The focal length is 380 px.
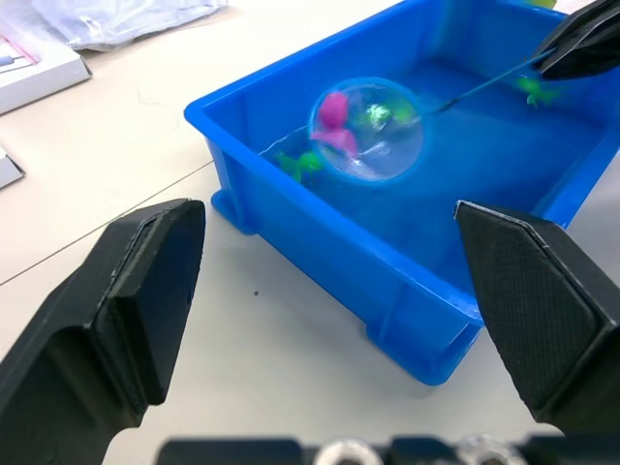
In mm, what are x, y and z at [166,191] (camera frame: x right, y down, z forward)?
(-106, -30, 283)

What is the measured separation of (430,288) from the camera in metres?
0.143

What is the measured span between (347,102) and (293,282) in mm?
119

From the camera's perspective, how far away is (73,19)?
43.9 centimetres

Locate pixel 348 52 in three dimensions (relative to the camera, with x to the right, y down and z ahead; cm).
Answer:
(2.8, -12.6, 26.9)

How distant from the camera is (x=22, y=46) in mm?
415

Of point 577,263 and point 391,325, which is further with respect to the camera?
point 391,325

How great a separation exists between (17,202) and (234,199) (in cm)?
18.2

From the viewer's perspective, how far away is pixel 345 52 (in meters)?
0.266

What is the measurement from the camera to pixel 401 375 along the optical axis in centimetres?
19.4

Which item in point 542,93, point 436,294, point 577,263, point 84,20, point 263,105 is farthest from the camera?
point 84,20

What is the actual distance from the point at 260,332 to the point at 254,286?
0.103ft

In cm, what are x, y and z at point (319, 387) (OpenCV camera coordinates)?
(0.5, 7.9, 19.1)

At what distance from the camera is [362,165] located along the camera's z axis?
0.236 meters

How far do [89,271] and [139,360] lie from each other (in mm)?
17

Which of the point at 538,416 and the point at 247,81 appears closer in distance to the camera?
the point at 538,416

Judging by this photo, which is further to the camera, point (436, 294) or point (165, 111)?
point (165, 111)

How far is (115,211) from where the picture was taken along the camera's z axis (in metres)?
0.272

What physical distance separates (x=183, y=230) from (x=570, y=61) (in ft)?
0.732

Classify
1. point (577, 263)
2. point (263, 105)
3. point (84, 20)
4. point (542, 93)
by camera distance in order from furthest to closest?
point (84, 20) > point (542, 93) > point (263, 105) > point (577, 263)

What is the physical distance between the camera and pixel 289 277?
0.234 metres

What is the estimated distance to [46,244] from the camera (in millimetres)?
256

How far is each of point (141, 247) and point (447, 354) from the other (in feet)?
0.532
